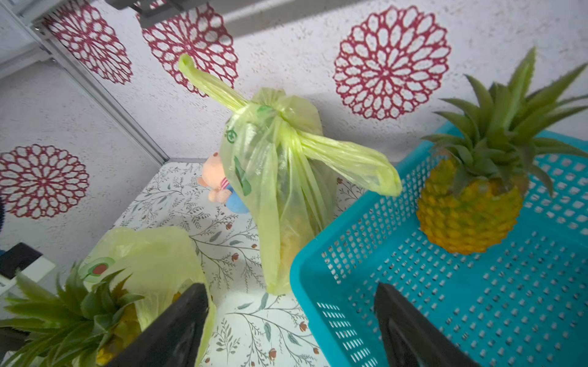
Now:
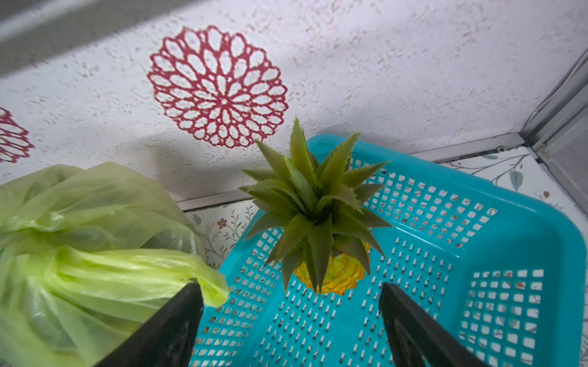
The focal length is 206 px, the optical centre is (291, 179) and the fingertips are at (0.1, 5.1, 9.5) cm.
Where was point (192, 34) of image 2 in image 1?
[394, 11]
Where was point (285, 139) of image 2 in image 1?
[420, 119]
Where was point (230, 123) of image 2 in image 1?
[379, 94]
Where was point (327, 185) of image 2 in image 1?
[526, 114]
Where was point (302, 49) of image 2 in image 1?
[483, 32]
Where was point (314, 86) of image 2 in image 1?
[477, 69]
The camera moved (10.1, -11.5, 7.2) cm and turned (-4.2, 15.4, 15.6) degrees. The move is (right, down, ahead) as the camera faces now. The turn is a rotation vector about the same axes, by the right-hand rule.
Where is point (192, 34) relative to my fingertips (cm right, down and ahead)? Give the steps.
Same point in image 1: (394, 11)
Lens distortion: small
Without the rotation = (394, 11) rotated by (4.2, -15.4, -15.6) degrees = (288, -18)
Shift in x = 288 - 192 = 96 px
Pixels from centre = 288 - 291 = -3 px
Depth = (focal length * move right - pixels from centre * move ahead) / shift = (206 * 10.1 - (-3) * 7.2) / 96 = (2080.6 - (-21.6)) / 96 = 2102.2 / 96 = 21.9 cm
Right of the camera ~ -10.5 cm
Down from the camera ~ -14.5 cm
Offset = (right, down, depth) - fingertips = (-10.5, -14.5, 21.9) - (0.1, 5.1, 9.5) = (-10.6, -19.6, 12.4) cm
Between the fingers? no
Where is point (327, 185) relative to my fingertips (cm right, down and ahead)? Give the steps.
Same point in image 1: (526, 114)
Lens distortion: small
Without the rotation = (526, 114) rotated by (4.2, -15.4, -15.6) degrees = (411, 68)
Shift in y = 68 - 185 = -117 px
Pixels from centre = 68 - 179 = -111 px
Depth = (focal length * move down - pixels from centre * move ahead) / shift = (206 * (-11.5) - (-111) * 7.2) / (-117) = (-2369 - (-799.2)) / (-117) = -1569.8 / (-117) = 13.4 cm
Right of the camera = (x - centre x) * depth / focal length = (327 - 291) * 13.4 / 206 = 2.3 cm
Down from the camera = (y - centre y) * depth / focal length = (185 - 179) * 13.4 / 206 = 0.4 cm
Offset = (right, down, depth) - fingertips = (2.3, 0.4, 13.4) - (0.1, 5.1, 9.5) = (2.2, -4.7, 3.9) cm
Between the fingers? no
